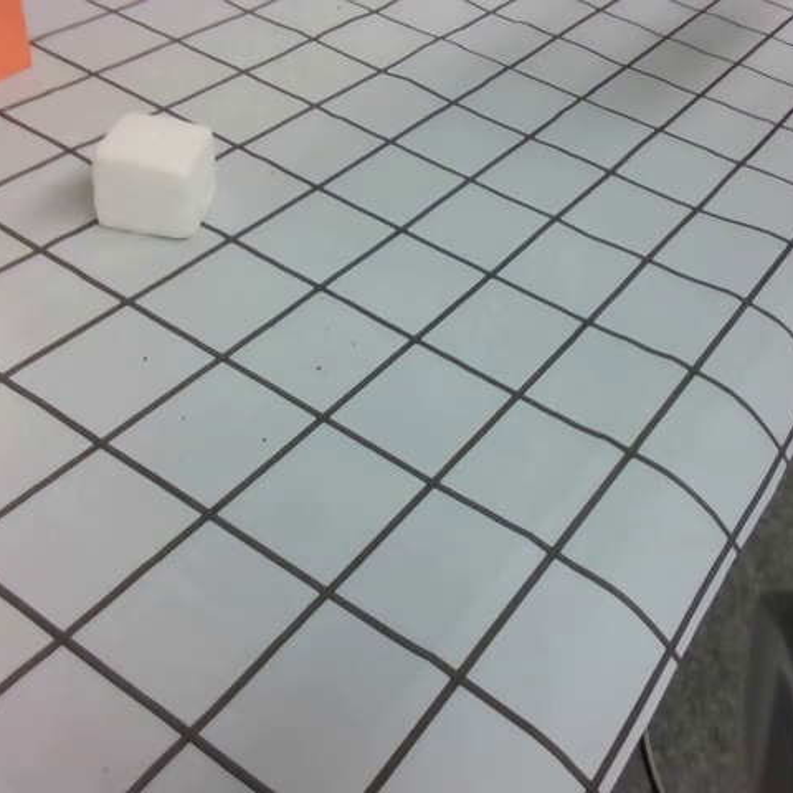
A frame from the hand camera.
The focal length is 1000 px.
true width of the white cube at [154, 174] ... 4.5 centimetres
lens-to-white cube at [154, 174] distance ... 34.7 centimetres
